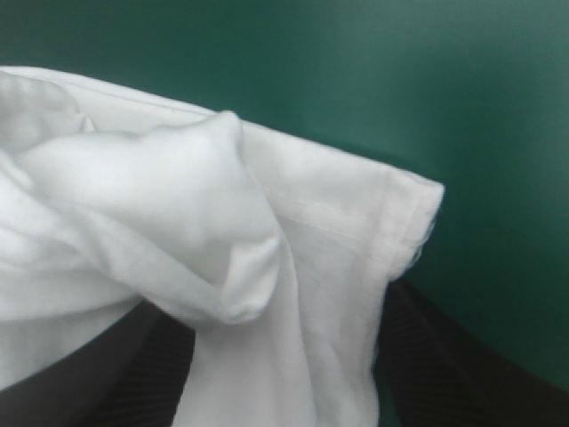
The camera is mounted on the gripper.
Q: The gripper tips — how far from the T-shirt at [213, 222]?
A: 3.2cm
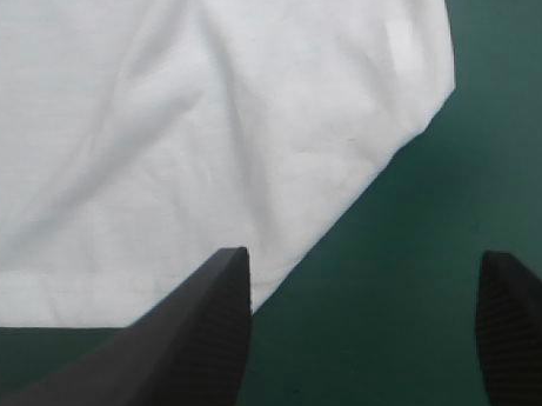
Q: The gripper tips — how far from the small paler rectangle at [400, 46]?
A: 12.9cm
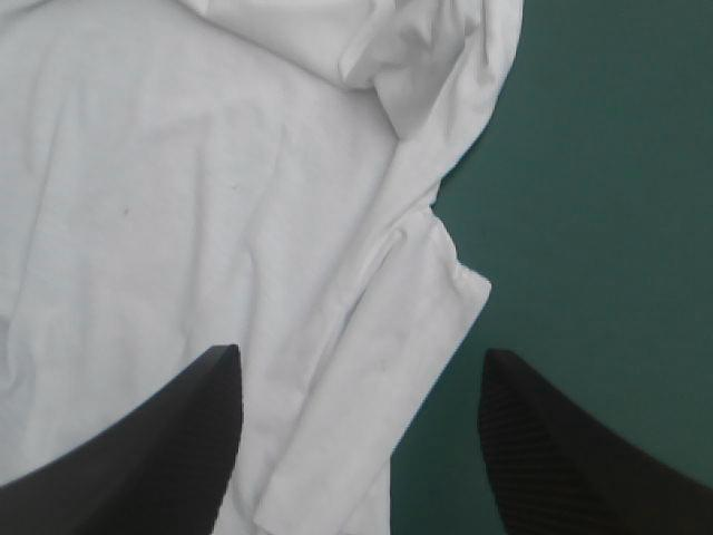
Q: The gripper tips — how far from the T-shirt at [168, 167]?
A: 28.6cm
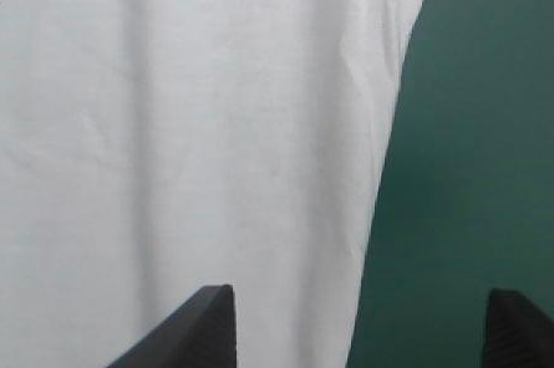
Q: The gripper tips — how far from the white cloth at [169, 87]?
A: 12.1cm
